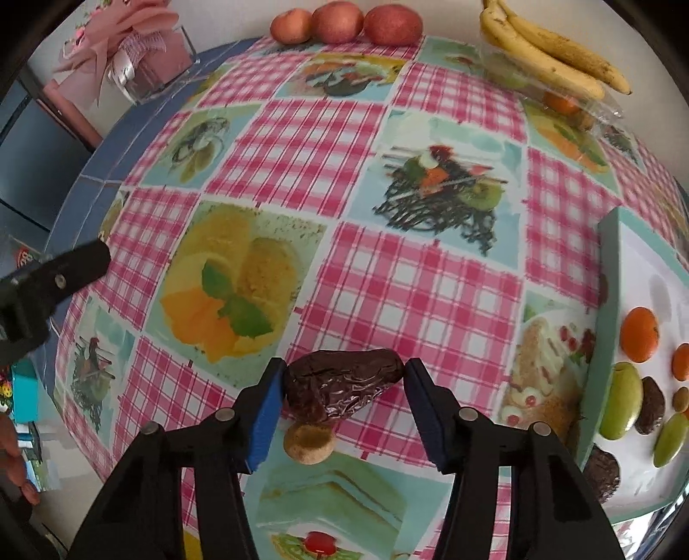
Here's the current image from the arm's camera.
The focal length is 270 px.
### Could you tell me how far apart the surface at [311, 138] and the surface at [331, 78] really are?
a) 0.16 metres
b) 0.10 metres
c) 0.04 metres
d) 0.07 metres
b

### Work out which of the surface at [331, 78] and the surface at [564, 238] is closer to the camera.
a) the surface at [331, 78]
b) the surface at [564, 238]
b

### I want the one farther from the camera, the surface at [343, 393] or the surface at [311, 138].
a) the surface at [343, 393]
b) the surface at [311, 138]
b

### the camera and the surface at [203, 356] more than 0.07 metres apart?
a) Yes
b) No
a

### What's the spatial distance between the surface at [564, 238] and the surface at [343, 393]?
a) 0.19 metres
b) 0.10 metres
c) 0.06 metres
a

